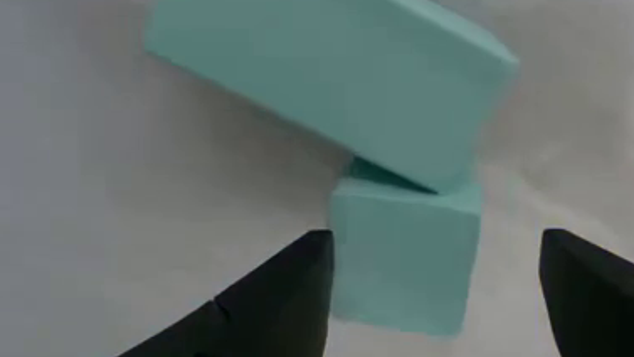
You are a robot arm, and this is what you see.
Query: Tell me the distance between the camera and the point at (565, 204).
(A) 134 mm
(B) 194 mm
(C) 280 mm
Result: (A)
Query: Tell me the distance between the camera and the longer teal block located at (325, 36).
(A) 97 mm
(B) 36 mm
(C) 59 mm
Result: (A)
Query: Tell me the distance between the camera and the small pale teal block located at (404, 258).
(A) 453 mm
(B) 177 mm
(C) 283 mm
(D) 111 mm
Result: (D)
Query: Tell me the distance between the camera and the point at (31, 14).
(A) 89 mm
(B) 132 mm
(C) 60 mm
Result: (B)
